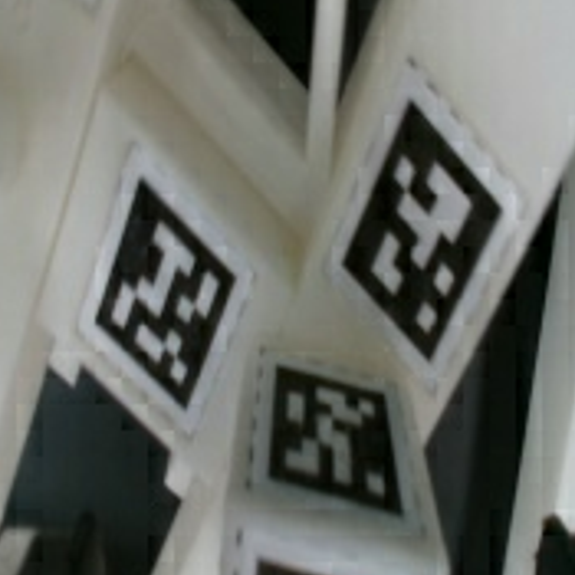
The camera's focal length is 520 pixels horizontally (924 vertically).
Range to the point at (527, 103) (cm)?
8.4 cm.

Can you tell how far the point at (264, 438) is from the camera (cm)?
7.8 cm.

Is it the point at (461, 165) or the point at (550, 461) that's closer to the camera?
The point at (461, 165).

